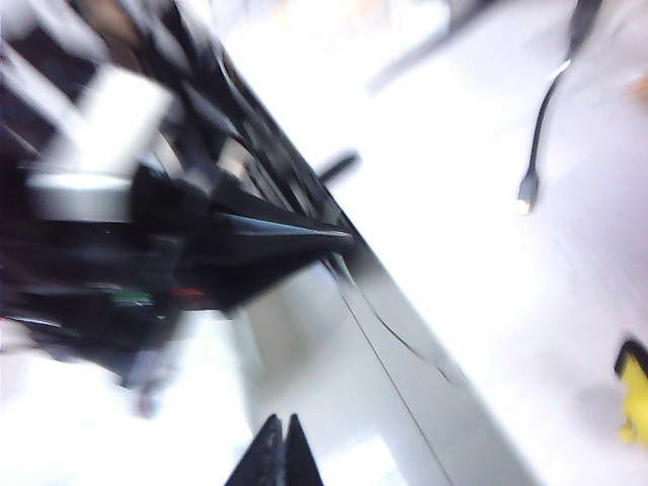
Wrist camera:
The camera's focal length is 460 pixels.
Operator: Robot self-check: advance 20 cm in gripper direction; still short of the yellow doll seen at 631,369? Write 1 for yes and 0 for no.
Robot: 0
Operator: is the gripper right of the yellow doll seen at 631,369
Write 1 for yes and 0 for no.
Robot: 0
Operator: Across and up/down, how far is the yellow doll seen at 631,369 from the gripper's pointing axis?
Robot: 14.3 cm to the right and 7.7 cm down
